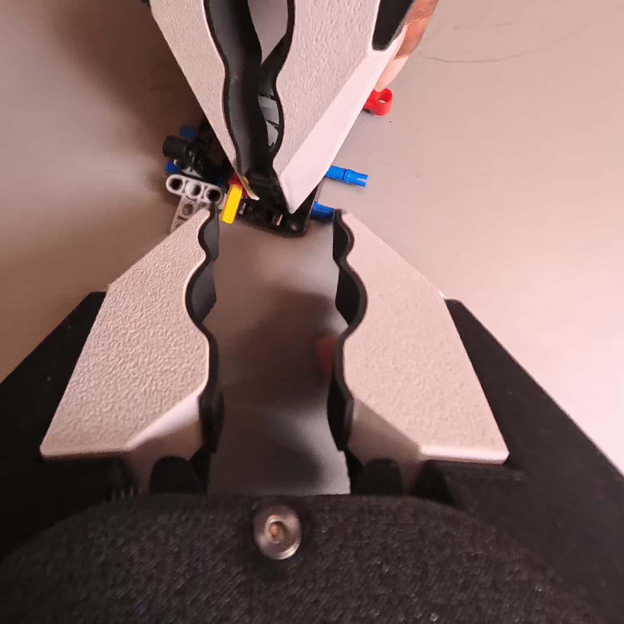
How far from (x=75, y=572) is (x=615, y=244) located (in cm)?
17.6

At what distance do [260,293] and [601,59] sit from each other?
15.9cm

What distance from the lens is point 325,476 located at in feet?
0.515

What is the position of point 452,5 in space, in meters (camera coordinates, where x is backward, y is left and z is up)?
(-0.153, -0.058, 0.127)

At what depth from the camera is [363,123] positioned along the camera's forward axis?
0.156 metres

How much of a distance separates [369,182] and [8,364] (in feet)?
0.554

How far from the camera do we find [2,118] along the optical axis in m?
0.169

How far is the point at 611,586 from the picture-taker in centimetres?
5.7

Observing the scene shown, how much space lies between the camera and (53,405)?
6.8cm

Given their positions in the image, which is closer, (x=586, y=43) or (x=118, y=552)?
(x=118, y=552)

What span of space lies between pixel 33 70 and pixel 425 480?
0.751 feet

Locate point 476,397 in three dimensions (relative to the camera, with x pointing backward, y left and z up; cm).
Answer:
(-7.6, -2.8, -1.4)

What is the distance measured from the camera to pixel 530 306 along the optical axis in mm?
152

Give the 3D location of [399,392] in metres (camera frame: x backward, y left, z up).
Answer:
(-0.076, -0.015, -0.013)

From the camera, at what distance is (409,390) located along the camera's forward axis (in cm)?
7.6

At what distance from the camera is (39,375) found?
0.238 ft

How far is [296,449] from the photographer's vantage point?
15.8cm

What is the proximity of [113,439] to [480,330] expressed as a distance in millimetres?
72

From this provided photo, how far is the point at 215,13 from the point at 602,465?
4.64 inches
